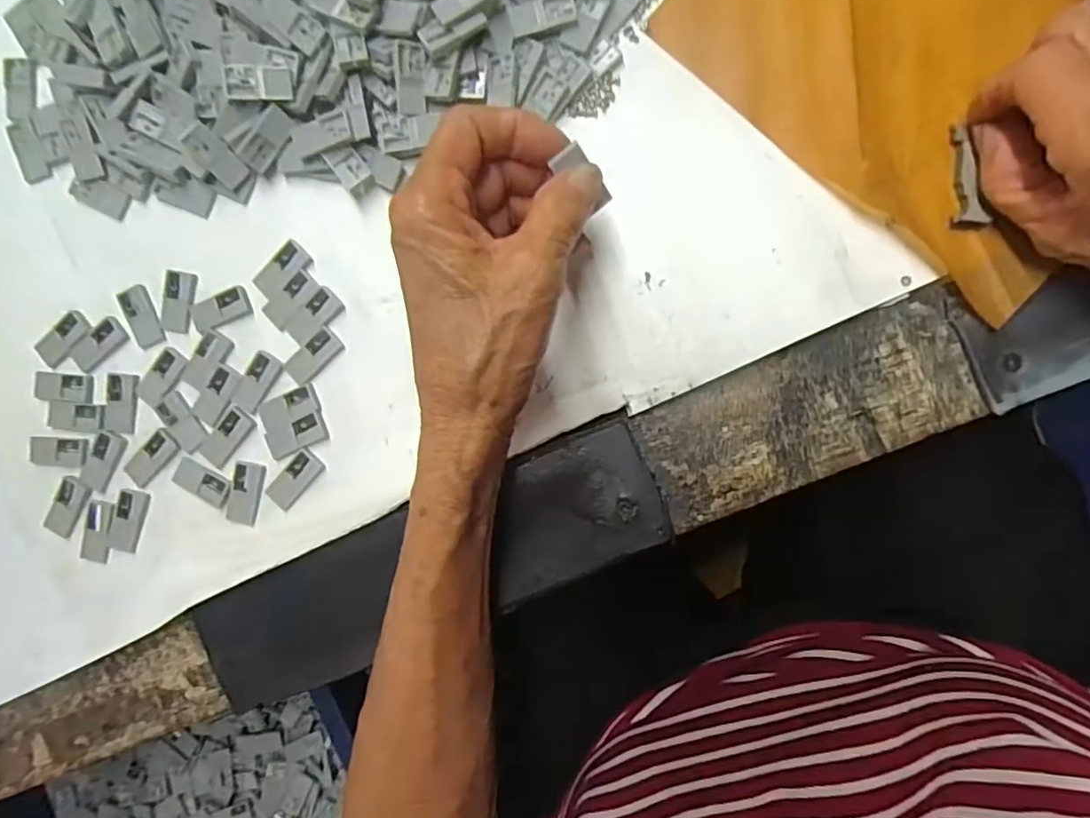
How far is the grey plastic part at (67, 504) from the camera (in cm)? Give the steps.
Opposite edges: (79, 480), (54, 533)
Actual size: about 2.9 cm
Apparent size = sqrt((79 - 54)^2 + (533 - 480)^2) = 59 px
Focal length: about 610 px
Depth = focal length * actual size / apparent size = 610 * 2.9 / 59 = 30.0 cm
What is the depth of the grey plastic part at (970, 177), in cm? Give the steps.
Opposite edges: (964, 124), (966, 229)
Actual size: about 4.3 cm
Apparent size = sqrt((966 - 964)^2 + (229 - 124)^2) = 105 px
Depth = focal length * actual size / apparent size = 610 * 4.3 / 105 = 25.0 cm
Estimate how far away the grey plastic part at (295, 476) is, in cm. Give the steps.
Opposite edges: (316, 455), (274, 503)
Actual size: about 2.9 cm
Apparent size = sqrt((316 - 274)^2 + (503 - 455)^2) = 64 px
Depth = focal length * actual size / apparent size = 610 * 2.9 / 64 = 27.6 cm
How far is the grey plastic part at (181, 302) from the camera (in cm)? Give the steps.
Opposite edges: (182, 272), (172, 333)
Actual size: about 2.9 cm
Apparent size = sqrt((182 - 172)^2 + (333 - 272)^2) = 62 px
Depth = focal length * actual size / apparent size = 610 * 2.9 / 62 = 28.5 cm
